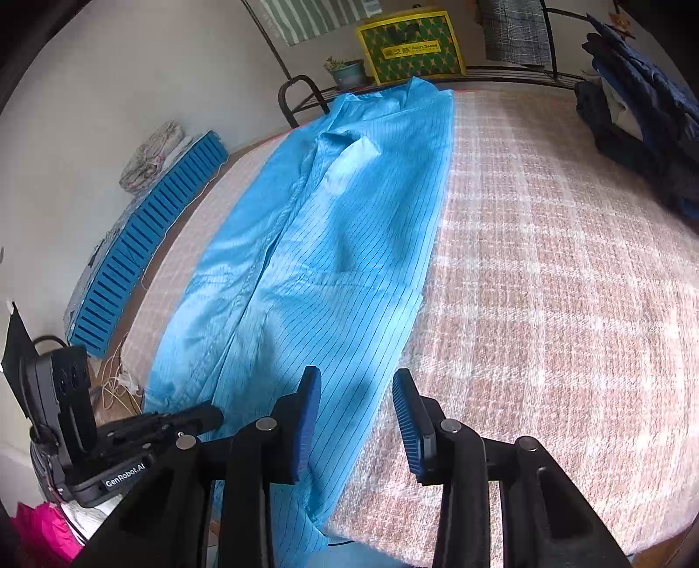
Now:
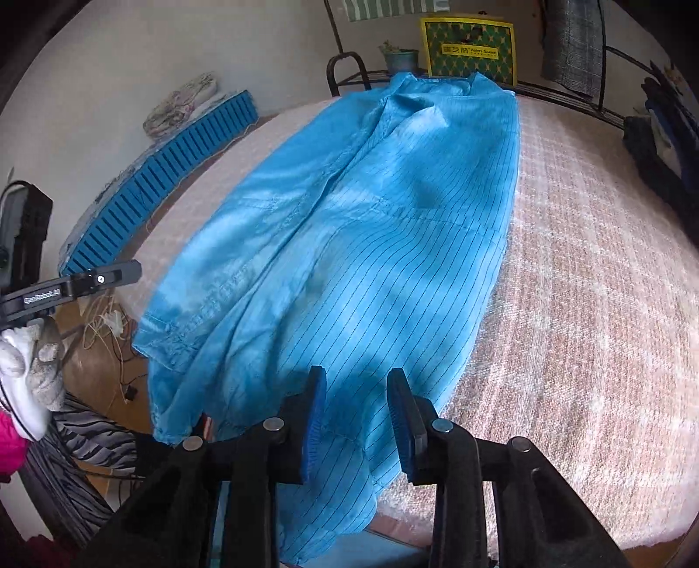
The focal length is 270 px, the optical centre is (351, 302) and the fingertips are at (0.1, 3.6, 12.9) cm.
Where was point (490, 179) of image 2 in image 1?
[408, 220]
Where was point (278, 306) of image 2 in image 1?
[238, 384]
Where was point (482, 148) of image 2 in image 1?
[408, 178]
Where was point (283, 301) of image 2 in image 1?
[242, 380]
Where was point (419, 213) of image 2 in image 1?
[336, 279]
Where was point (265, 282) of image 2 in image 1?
[224, 364]
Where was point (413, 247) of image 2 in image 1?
[329, 319]
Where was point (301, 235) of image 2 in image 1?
[247, 317]
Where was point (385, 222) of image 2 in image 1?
[309, 293]
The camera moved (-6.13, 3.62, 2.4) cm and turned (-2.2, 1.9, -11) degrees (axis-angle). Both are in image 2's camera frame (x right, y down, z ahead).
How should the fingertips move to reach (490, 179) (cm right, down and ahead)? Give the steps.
Match in image 1: (408, 220)
Lens distortion: too large to triangulate
Depth by eye: about 19.0 cm
Right of the camera: about 11.9 cm
Down from the camera: about -10.6 cm
Offset = (right, down, depth) - fingertips = (11.9, -10.6, 19.0) - (0.1, 3.6, 12.9) = (11.8, -14.2, 6.1) cm
Between the fingers? no
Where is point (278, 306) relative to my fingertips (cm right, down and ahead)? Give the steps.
Match in image 1: (238, 384)
Lens distortion: too large to triangulate
Depth by eye: about 16.3 cm
Right of the camera = (x - centre x) * depth / focal length = (278 - 351) * 16.3 / 270 = -4.4 cm
Down from the camera = (y - centre y) * depth / focal length = (306 - 302) * 16.3 / 270 = 0.2 cm
Offset = (right, down, depth) - fingertips = (-4.4, 0.2, 16.3) - (0.1, 3.6, 12.9) = (-4.5, -3.4, 3.4) cm
Between the fingers? no
